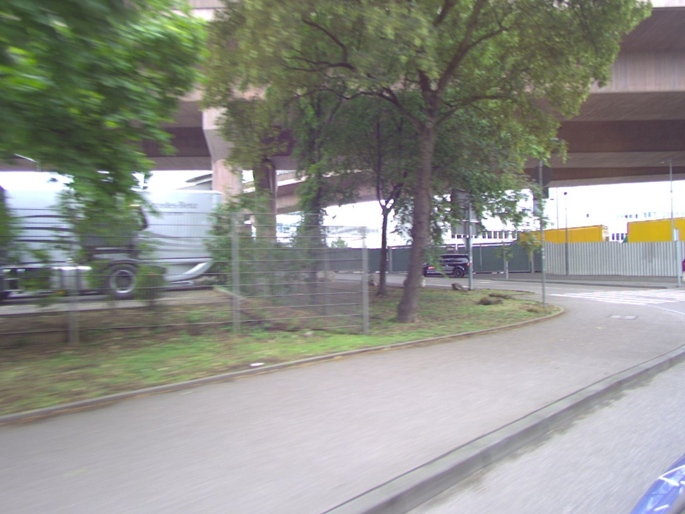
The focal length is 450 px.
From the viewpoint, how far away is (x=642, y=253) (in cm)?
3454

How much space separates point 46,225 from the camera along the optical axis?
6.51 m

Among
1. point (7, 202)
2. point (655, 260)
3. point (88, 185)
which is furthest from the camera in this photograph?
point (655, 260)

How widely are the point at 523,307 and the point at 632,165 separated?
44977 millimetres

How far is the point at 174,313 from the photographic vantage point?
7.49 m

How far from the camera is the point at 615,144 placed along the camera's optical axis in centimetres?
3959

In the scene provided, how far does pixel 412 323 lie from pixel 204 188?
31.1 ft

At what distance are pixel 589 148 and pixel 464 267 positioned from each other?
16597 millimetres

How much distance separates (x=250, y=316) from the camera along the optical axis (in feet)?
25.2

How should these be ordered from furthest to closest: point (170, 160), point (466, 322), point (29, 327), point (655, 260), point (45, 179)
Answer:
point (170, 160)
point (655, 260)
point (466, 322)
point (29, 327)
point (45, 179)

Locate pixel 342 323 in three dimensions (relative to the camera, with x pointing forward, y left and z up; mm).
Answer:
(8245, 6, -1185)

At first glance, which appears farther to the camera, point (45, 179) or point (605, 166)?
point (605, 166)

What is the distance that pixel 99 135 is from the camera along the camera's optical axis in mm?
6191

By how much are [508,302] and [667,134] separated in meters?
35.4

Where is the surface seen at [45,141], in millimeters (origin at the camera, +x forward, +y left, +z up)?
(5083, 3526, 1321)

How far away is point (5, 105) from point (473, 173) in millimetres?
14062

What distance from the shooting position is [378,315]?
41.2 feet

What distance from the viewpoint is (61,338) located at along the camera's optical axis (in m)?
6.59

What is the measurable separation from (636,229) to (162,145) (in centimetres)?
4159

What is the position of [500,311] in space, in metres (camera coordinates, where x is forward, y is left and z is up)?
(12.14, -4.17, -1.38)

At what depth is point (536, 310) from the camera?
11.8m

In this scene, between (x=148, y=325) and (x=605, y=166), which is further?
(x=605, y=166)

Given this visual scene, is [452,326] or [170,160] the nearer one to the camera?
[452,326]
